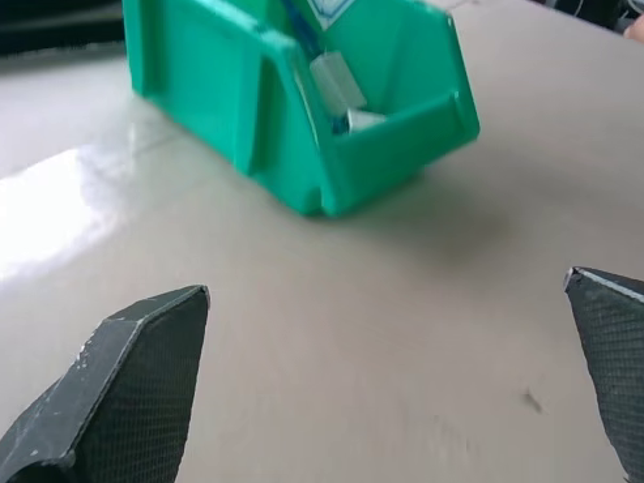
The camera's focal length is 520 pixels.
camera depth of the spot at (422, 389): 0.186 m
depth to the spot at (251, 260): 0.224 m
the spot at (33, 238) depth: 0.215 m
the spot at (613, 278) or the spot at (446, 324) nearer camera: the spot at (613, 278)
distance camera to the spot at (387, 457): 0.164 m
